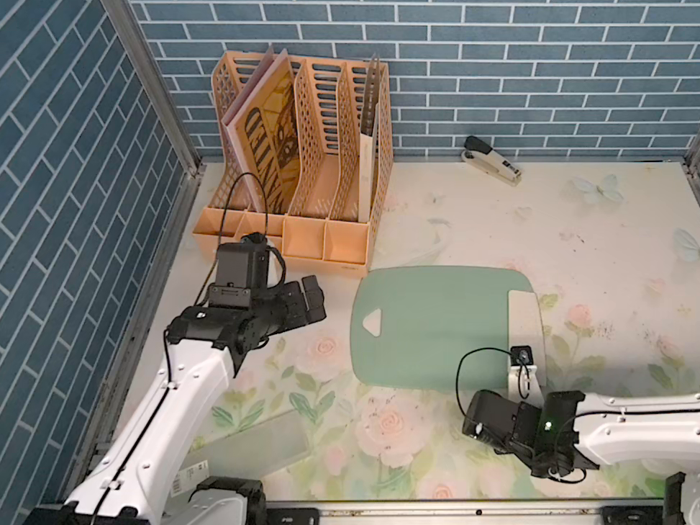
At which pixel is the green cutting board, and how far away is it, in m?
(444, 328), 0.949 m
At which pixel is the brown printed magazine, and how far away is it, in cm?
(260, 127), 95.2 cm
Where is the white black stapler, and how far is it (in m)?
(475, 152), 1.209 m
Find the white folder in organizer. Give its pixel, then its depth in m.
(367, 147), 0.861 m
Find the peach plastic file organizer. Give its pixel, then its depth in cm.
(344, 167), 107.1 cm
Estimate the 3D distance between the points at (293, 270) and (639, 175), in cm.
80.2
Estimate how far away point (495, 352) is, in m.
0.75
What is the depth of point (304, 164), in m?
1.09
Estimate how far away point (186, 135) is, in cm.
120.2
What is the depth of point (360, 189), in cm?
94.1
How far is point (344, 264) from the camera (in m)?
1.01
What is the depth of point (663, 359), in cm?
93.3
